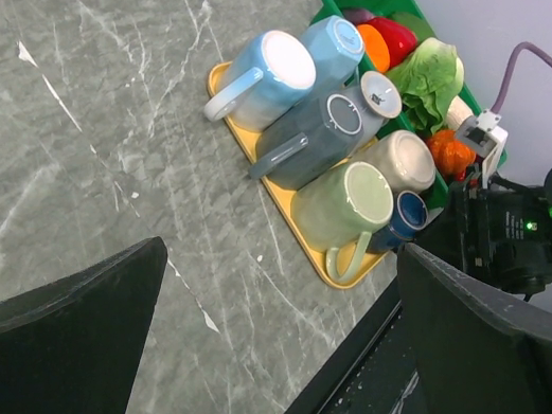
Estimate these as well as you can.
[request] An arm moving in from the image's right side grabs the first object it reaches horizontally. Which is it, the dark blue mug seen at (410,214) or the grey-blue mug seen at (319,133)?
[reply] the dark blue mug
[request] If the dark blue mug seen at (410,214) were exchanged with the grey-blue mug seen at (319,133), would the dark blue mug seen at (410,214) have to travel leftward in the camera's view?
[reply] yes
